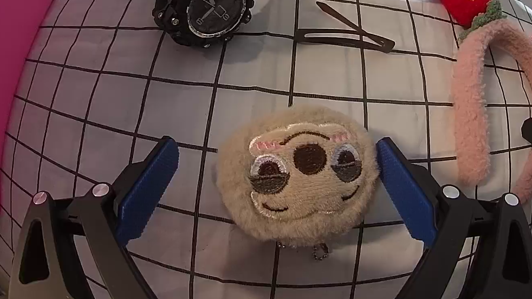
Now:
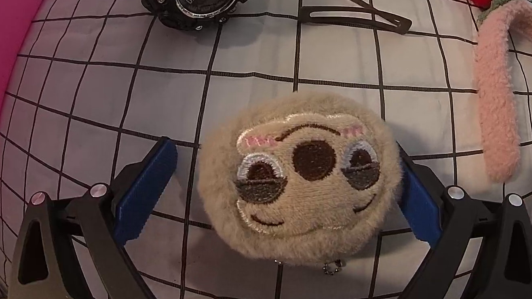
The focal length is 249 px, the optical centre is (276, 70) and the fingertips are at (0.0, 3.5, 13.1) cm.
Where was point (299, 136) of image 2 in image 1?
[298, 141]
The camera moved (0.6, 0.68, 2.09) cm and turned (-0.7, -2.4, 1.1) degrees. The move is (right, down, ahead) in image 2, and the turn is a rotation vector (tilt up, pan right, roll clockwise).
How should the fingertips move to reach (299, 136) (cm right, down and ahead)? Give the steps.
Same point in image 1: (298, 141)
Lens distortion: small
Corrected for the turn = (298, 141) rotated by (0.7, 2.4, -1.1) degrees = (310, 138)
Parallax in x = 310 - 299 = 11 px
Pixels from centre = 310 - 276 = 34 px
Depth = (focal length * move right - pixels from centre * move ahead) / parallax = (249 * 0.6 - 34 * 2.09) / 11 = (149.4 - 71.06) / 11 = 78.34 / 11 = 7.1 cm
Right of the camera = (x - centre x) * depth / focal length = (299 - 276) * 7.1 / 249 = 0.7 cm
Down from the camera = (y - centre y) * depth / focal length = (136 - 70) * 7.1 / 249 = 1.9 cm
Offset = (right, down, depth) - fingertips = (0.7, 1.9, 7.1) - (0.0, 3.5, 13.1) = (0.7, -1.6, -6.0) cm
Between the fingers? no
